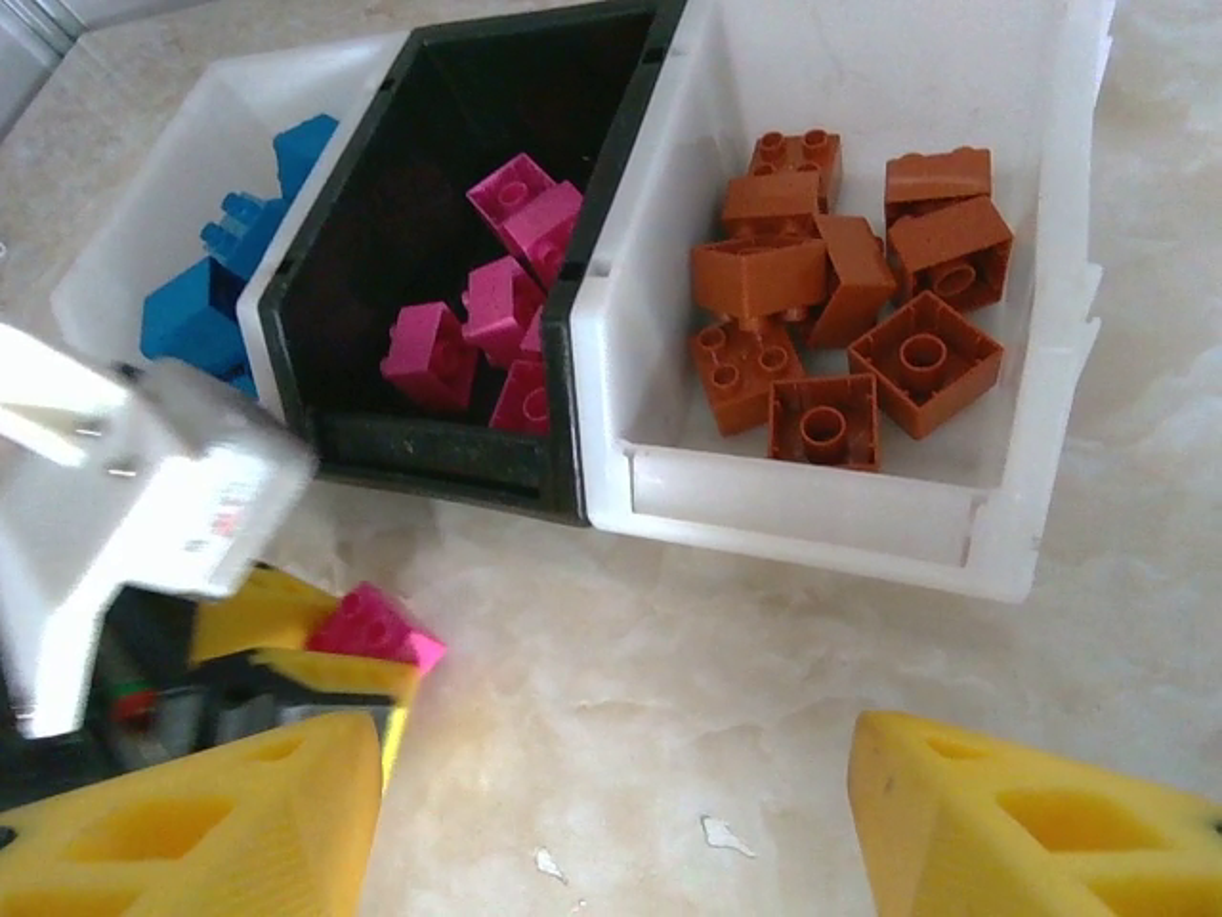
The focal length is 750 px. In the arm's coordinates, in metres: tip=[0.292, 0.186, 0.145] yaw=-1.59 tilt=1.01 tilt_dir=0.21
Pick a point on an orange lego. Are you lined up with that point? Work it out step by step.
Orange lego: pixel (930, 362)
Spot straight below the gripper: (783, 826)
Gap right in the picture: about 0.064 m
Gap up in the picture: about 0.125 m
Picture right, in the arm's axes = (cos(yaw), sin(yaw)) = (cos(-1.59), sin(-1.59)) = (-0.019, -1.000)
Picture up, in the arm's axes = (-sin(yaw), cos(yaw)) = (1.000, -0.019)
Move = gap right * picture right + gap up * picture up = 0.064 * (-0.019, -1.000) + 0.125 * (1.000, -0.019) = (0.124, -0.066) m
New position = tip + move = (0.292, 0.186) + (0.124, -0.066) = (0.416, 0.120) m
Length of the move = sqrt(0.124^2 + (-0.066)^2) = 0.140 m
Lined up (within 0.02 m)? 0.140 >= 0.02, so no
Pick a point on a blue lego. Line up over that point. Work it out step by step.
Blue lego: pixel (239, 239)
Spot straight below the gripper: (783, 826)
Gap right in the picture: about -0.181 m
Gap up in the picture: about 0.216 m
Picture right, in the arm's axes = (cos(yaw), sin(yaw)) = (cos(-1.59), sin(-1.59)) = (-0.019, -1.000)
Picture up, in the arm's axes = (-sin(yaw), cos(yaw)) = (1.000, -0.019)
Move = gap right * picture right + gap up * picture up = -0.181 * (-0.019, -1.000) + 0.216 * (1.000, -0.019) = (0.219, 0.177) m
New position = tip + move = (0.292, 0.186) + (0.219, 0.177) = (0.511, 0.363) m
Length of the move = sqrt(0.219^2 + 0.177^2) = 0.282 m
Lined up already (within 0.02 m)? 0.282 >= 0.02, so no
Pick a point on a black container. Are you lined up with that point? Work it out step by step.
Black container: pixel (554, 86)
Spot straight below the gripper: (783, 826)
Gap right in the picture: about -0.048 m
Gap up in the picture: about 0.261 m
Picture right, in the arm's axes = (cos(yaw), sin(yaw)) = (cos(-1.59), sin(-1.59)) = (-0.019, -1.000)
Picture up, in the arm's axes = (-sin(yaw), cos(yaw)) = (1.000, -0.019)
Move = gap right * picture right + gap up * picture up = -0.048 * (-0.019, -1.000) + 0.261 * (1.000, -0.019) = (0.262, 0.043) m
New position = tip + move = (0.292, 0.186) + (0.262, 0.043) = (0.554, 0.229) m
Length of the move = sqrt(0.262^2 + 0.043^2) = 0.266 m
Lined up (within 0.02 m)? 0.266 >= 0.02, so no
